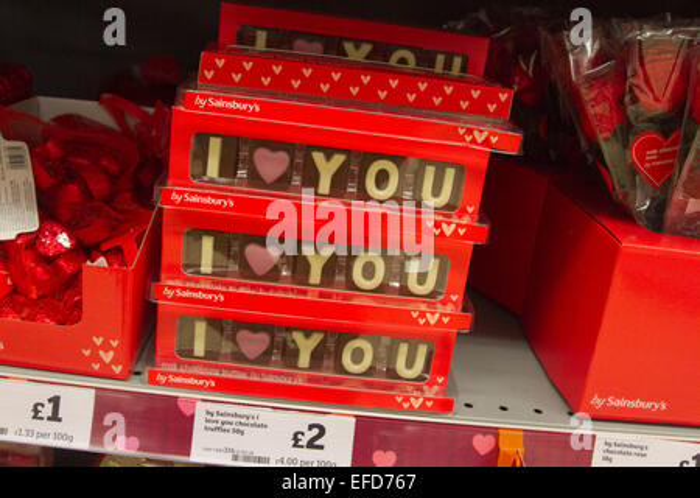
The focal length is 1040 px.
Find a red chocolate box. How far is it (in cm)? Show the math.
Pixel: (333, 150)
Opposite edges: (171, 140), (517, 150)
Apparent span = √((517 − 171)² + (150 − 140)²) = 346 px
Real span ≈ 16.9 cm
Distance = focal length × real span ÷ apparent span = 1040 × 16.9 ÷ 346 = 50.8 cm
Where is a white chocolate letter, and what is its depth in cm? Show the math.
Pixel: (327, 168)
Opposite edges: (321, 193), (333, 154)
Apparent span = √((333 − 321)² + (193 − 154)²) = 41 px
Real span ≈ 2.0 cm
Distance = focal length × real span ÷ apparent span = 1040 × 2.0 ÷ 41 = 50.7 cm
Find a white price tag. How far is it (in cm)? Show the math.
Pixel: (269, 438)
Opposite edges: (193, 433), (352, 442)
Apparent span = √((352 − 193)² + (442 − 433)²) = 159 px
Real span ≈ 7.9 cm
Distance = focal length × real span ÷ apparent span = 1040 × 7.9 ÷ 159 = 51.7 cm
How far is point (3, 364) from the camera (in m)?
0.527
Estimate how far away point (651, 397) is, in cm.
52.9
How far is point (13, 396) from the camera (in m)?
0.512
